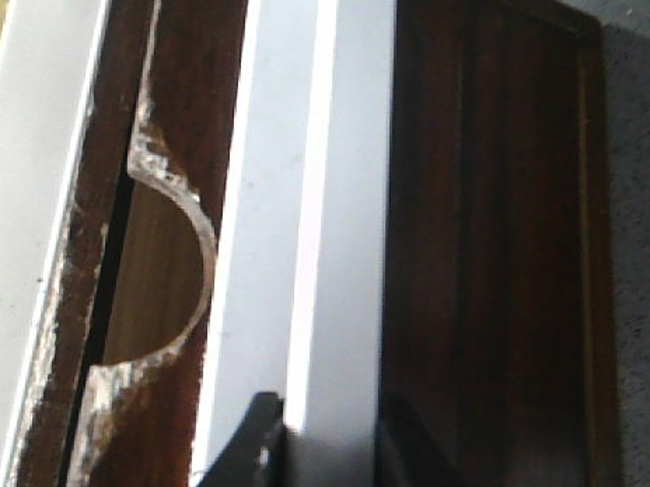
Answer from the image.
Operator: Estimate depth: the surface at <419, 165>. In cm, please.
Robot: 15.9 centimeters
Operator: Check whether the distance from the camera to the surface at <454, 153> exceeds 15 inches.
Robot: no
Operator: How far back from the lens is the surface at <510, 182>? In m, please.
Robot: 0.266 meters
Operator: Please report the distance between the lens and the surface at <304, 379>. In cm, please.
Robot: 9.7 centimeters
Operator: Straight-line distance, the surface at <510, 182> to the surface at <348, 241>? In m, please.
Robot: 0.178 meters
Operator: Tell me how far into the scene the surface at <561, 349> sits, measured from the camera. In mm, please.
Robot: 258 millimeters
